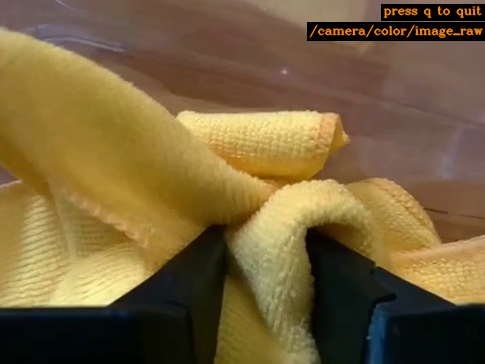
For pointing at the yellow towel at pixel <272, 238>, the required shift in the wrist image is up.
